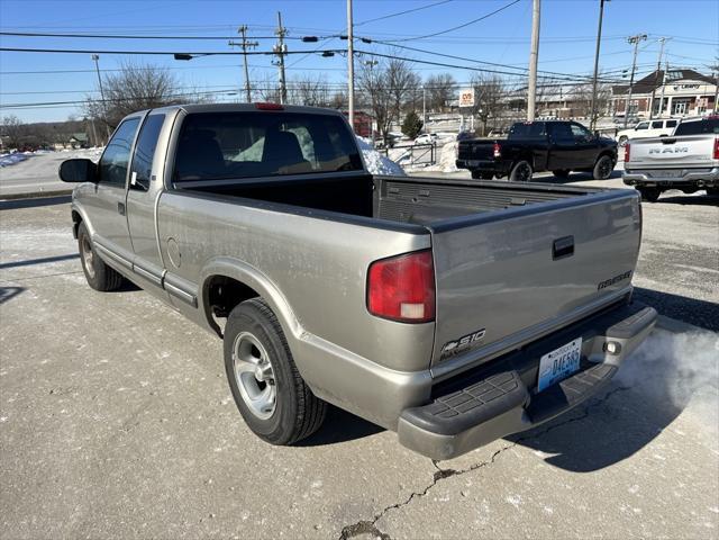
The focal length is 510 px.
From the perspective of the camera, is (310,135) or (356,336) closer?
(356,336)

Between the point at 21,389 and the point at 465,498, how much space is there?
3.08m

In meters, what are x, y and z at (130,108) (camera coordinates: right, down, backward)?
(-21.08, -14.86, -47.38)

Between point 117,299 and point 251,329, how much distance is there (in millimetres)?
3369

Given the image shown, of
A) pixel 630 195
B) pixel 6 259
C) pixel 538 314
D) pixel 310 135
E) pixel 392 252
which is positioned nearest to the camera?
pixel 392 252

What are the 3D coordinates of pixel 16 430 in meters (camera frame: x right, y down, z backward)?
(-2.05, 0.96, -3.08)

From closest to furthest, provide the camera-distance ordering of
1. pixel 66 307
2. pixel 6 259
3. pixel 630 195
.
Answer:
pixel 630 195 → pixel 66 307 → pixel 6 259

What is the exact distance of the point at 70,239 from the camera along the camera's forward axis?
884cm

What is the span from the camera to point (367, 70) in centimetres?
5425

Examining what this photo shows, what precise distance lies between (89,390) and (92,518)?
4.48 ft

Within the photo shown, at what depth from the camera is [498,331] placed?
7.30ft

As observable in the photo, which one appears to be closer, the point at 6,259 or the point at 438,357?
the point at 438,357

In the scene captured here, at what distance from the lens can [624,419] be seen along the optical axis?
311cm

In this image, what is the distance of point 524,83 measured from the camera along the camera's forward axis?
224ft

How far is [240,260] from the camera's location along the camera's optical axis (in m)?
2.70

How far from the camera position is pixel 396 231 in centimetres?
193

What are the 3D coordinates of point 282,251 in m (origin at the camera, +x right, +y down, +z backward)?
(-0.36, -0.09, -2.38)

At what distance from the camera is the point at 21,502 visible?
246cm

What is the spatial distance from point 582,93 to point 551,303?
86974mm

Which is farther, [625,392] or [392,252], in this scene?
[625,392]

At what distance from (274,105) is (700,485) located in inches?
144

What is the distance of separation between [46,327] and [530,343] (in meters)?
4.34

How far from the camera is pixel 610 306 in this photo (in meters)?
2.93
